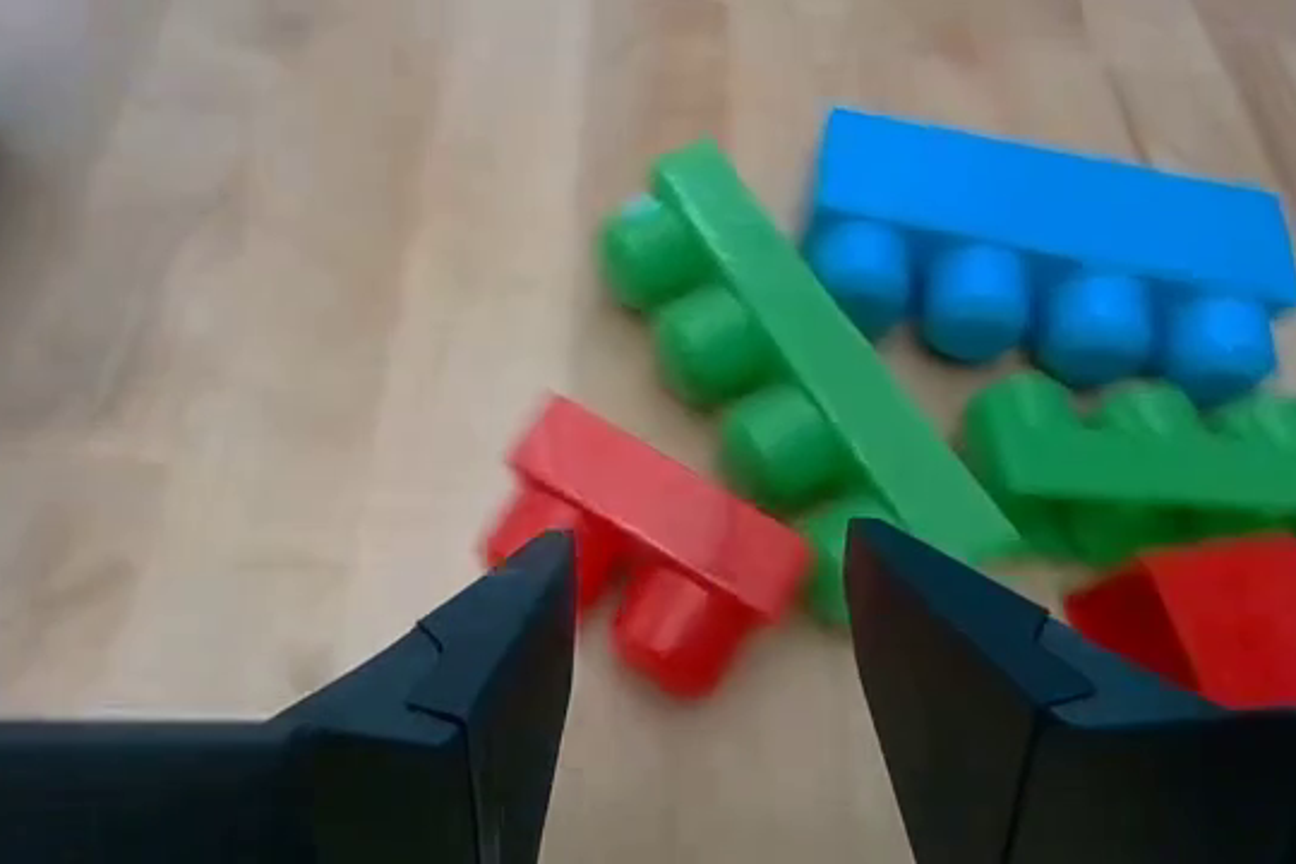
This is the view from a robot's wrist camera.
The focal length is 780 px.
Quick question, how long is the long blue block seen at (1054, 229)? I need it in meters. 0.124m
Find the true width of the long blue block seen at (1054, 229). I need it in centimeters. 5.6cm
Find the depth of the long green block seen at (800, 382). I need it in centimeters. 17.1cm
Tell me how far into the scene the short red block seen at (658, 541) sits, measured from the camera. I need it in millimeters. 149mm
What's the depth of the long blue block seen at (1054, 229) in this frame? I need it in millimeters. 199mm
